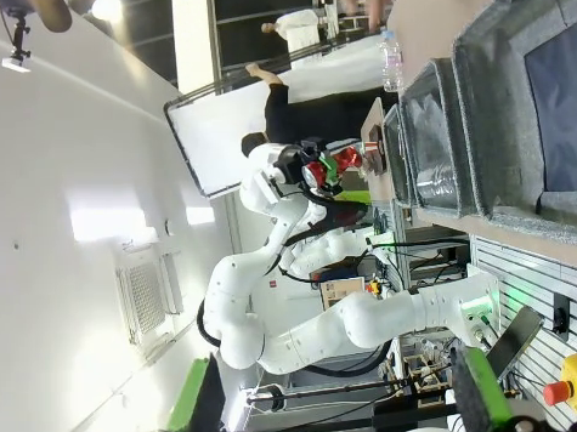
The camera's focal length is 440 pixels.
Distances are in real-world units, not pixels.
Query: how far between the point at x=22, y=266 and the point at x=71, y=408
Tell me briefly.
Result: The distance is about 2.6 ft.
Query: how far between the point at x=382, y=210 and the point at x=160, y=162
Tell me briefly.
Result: The distance is about 7.3 ft.
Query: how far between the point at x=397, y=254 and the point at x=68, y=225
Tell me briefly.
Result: The distance is about 6.4 ft.
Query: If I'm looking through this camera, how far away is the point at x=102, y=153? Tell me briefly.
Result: It's roughly 9.7 ft from the lens.
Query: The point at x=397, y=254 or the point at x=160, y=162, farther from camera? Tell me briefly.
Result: The point at x=160, y=162, by depth.
